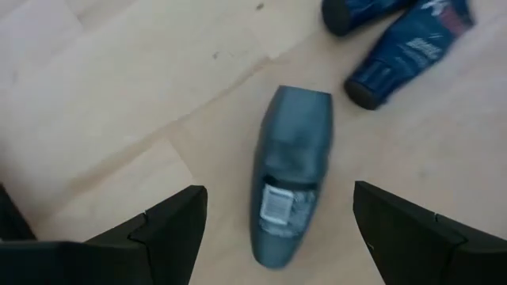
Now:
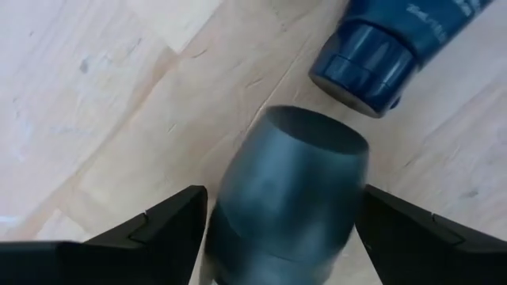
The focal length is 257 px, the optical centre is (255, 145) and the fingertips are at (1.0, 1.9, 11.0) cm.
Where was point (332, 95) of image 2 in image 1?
[353, 98]
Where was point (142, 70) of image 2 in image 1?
[249, 65]
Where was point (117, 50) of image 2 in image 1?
[238, 51]
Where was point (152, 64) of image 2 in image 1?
[254, 63]
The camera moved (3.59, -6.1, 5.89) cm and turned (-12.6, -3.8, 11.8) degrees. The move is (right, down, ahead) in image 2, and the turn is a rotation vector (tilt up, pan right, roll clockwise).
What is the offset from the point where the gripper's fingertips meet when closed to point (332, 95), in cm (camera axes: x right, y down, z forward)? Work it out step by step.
Same point in image 1: (353, 98)
Lens distortion: small
Without the rotation = (353, 98) rotated by (12.6, 3.8, -11.8) degrees = (362, 10)
Parallax in y = 10 − 95 = -85 px
Pixels from centre = 10 − 145 = -135 px
Depth = (focal length × move down − pixels from centre × move ahead) / parallax = (257 × (-6.1) − (-135) × 5.89) / (-85) = (-1567.7 − (-795.15)) / (-85) = -772.55 / (-85) = 9.1 cm
Right of the camera = (x − centre x) × depth / focal length = (332 − 255) × 9.1 / 257 = 2.7 cm
Down from the camera = (y − centre y) × depth / focal length = (95 − 145) × 9.1 / 257 = -1.8 cm
From the fingertips = (right, down, depth) − fingertips = (2.7, -1.8, 9.1) − (1.0, 1.9, 11.0) = (1.7, -3.7, -1.9) cm
If I closed now, would that point be between the fingertips? no
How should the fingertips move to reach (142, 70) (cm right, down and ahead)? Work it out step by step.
Same point in image 1: (249, 65)
Lens distortion: small
Without the rotation = (249, 65) rotated by (12.6, 3.8, -11.8) degrees = (242, -1)
Parallax in x = 242 − 142 = 100 px
Pixels from centre = 242 − 255 = -13 px
Depth = (focal length × move right − pixels from centre × move ahead) / parallax = (257 × 3.59 − (-13) × 5.89) / 100 = (922.63 − (-76.57)) / 100 = 999.2 / 100 = 10.0 cm
Right of the camera = (x − centre x) × depth / focal length = (142 − 255) × 10.0 / 257 = -4.4 cm
Down from the camera = (y − centre y) × depth / focal length = (70 − 145) × 10.0 / 257 = -2.9 cm
From the fingertips = (right, down, depth) − fingertips = (-4.4, -2.9, 10.0) − (1.0, 1.9, 11.0) = (-5.4, -4.8, -1.0) cm
If I closed now, would that point be between the fingertips? no
